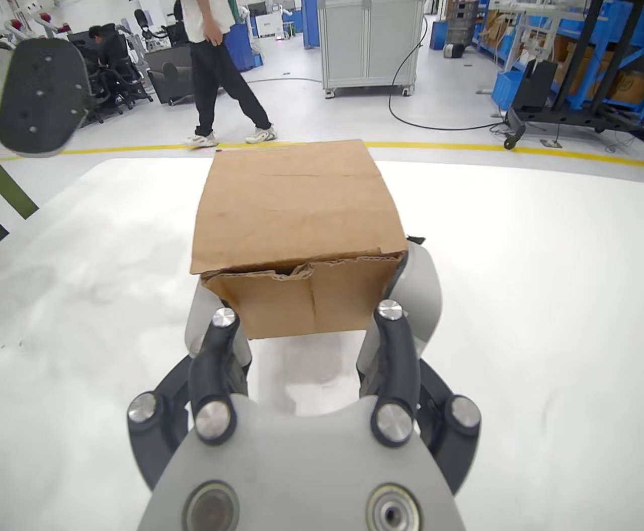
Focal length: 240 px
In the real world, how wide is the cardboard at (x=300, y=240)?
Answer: 83 millimeters.
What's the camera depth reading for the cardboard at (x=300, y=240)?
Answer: 96 millimeters.
